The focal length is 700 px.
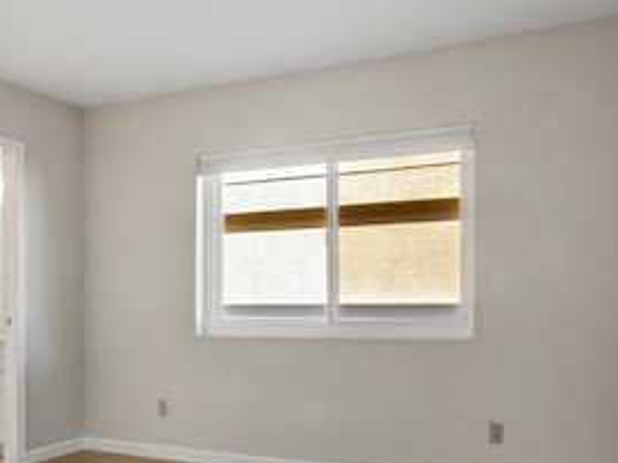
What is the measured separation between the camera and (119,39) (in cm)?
389

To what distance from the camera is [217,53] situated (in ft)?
13.7

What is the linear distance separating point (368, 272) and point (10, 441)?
8.64 feet

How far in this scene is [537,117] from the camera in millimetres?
3947

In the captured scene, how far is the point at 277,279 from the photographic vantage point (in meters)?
4.62

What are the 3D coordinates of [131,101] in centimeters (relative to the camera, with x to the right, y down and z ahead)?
(-131, -94, 506)

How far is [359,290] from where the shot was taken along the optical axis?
4.36m

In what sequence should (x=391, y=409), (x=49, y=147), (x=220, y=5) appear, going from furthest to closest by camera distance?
(x=49, y=147) → (x=391, y=409) → (x=220, y=5)

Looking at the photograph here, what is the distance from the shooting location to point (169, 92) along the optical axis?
4.90m

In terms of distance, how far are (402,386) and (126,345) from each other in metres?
2.05

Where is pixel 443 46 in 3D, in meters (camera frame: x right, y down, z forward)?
(0.75, -1.04, 4.16)

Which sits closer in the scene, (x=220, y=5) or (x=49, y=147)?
(x=220, y=5)

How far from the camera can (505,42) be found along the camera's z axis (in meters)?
4.05

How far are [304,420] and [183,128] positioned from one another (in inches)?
85.3

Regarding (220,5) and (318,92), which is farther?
(318,92)

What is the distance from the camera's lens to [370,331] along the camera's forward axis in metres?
4.22

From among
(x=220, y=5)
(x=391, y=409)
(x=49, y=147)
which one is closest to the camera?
(x=220, y=5)

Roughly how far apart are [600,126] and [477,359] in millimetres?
1380

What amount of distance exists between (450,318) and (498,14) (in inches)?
64.7

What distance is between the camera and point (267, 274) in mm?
4655

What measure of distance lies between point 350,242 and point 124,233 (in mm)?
1715

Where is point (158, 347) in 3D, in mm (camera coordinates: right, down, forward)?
(-1082, 831, 4814)
